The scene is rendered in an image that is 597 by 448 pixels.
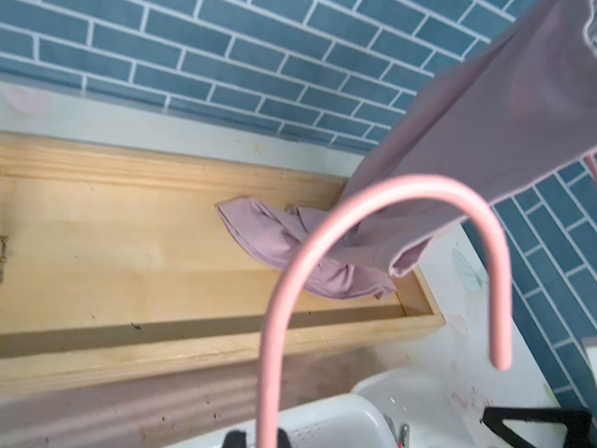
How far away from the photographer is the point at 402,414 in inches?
19.54

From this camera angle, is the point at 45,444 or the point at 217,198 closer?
the point at 45,444

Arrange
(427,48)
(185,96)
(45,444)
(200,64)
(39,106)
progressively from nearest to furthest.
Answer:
(45,444), (39,106), (200,64), (185,96), (427,48)

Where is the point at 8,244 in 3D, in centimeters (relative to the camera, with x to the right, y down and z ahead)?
(-28.6, 1.9, 35.2)

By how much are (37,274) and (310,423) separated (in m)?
0.29

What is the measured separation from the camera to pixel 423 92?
1.727ft

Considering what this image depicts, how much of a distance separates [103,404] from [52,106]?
1.166ft

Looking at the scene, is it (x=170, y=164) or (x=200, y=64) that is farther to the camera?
(x=200, y=64)

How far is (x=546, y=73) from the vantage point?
0.34m

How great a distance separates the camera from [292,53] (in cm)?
59.6

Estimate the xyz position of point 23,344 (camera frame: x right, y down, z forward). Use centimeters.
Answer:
(-24.5, 10.0, 32.1)

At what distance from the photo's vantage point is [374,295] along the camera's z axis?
590mm

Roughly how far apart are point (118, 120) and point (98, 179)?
4.80 inches

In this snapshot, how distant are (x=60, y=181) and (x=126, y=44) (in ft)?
0.68

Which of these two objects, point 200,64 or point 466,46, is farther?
point 466,46

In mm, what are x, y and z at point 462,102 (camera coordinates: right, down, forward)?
(182, -128, 460)

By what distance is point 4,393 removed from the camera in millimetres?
289

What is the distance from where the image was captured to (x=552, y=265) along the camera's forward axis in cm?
76.7

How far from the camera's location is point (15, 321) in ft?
1.07

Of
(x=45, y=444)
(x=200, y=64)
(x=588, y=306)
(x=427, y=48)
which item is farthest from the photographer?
(x=588, y=306)

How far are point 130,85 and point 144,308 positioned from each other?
0.33m

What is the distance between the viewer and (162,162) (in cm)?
45.9

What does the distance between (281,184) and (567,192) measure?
0.54 meters
